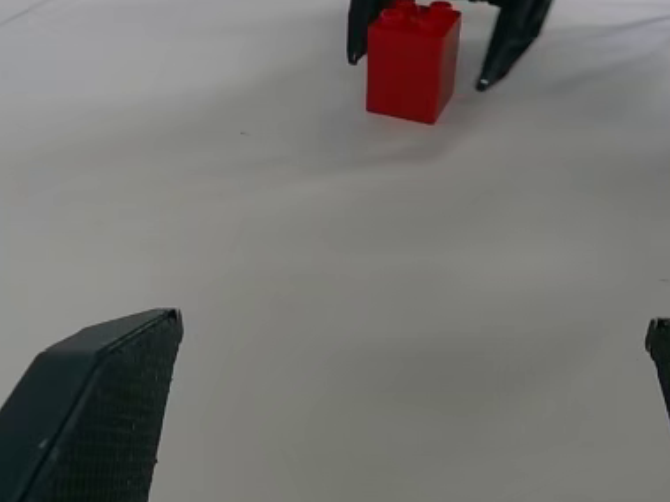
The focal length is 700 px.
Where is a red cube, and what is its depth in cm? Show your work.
Pixel: (412, 39)
Edges: (404, 117), (417, 6)
Apparent size = sqrt((417 - 404)^2 + (117 - 6)^2) = 112 px
True size: about 4.4 cm
Depth = focal length * true size / apparent size = 700 * 4.4 / 112 = 27.5 cm
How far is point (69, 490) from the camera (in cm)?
6.5
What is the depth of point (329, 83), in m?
0.316
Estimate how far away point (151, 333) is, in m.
0.090
